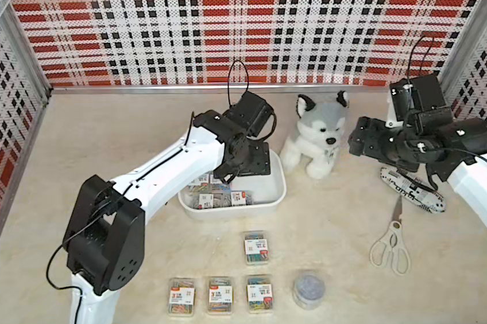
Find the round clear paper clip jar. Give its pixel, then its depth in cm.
(308, 289), 84.2 cm
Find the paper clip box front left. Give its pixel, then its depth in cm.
(220, 289), 84.6 cm
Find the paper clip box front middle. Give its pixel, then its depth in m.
(183, 289), 0.847 m
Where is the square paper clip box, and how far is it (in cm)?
(259, 290), 84.4 cm
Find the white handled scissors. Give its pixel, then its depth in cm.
(393, 245), 92.3 cm
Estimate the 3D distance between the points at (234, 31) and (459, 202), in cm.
70.7
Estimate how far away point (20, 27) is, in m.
1.100
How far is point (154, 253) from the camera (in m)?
0.921
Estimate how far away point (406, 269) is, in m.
0.888
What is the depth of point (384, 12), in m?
1.100
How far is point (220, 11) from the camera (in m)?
1.091
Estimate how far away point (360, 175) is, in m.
1.043
